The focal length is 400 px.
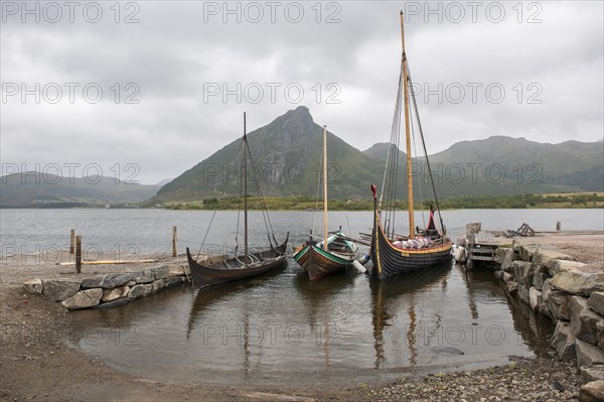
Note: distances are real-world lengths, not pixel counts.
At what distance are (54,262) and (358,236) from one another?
46.2 meters

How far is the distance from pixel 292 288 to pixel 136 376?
1551 centimetres

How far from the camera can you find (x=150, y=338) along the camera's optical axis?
54.5 ft

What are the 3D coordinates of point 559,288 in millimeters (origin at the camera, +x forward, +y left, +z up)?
(15039, -9763, -3325)

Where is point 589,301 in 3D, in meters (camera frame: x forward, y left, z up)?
(12.32, -8.94, -3.13)

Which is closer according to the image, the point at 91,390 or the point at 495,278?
the point at 91,390

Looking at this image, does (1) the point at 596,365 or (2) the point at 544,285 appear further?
(2) the point at 544,285

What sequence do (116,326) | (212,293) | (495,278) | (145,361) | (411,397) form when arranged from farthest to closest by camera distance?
(495,278) > (212,293) > (116,326) > (145,361) > (411,397)

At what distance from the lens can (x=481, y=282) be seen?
29.0m

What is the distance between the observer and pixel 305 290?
2681 cm

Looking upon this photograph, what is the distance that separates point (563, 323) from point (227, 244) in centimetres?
4591

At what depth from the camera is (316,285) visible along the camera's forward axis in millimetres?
28500

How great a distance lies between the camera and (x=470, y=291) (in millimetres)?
26188

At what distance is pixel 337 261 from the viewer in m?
31.8

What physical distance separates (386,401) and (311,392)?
2154 millimetres

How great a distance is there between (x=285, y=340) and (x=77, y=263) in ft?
46.0

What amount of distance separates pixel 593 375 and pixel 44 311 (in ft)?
67.5

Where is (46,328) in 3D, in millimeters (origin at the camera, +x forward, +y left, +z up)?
(16453, 10598, -5309)

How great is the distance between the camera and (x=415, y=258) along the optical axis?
32375 mm

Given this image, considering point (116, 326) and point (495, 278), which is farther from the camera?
point (495, 278)

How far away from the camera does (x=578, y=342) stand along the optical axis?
40.6 feet

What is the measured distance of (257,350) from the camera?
49.8 ft

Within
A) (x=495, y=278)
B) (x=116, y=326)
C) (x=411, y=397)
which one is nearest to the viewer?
(x=411, y=397)
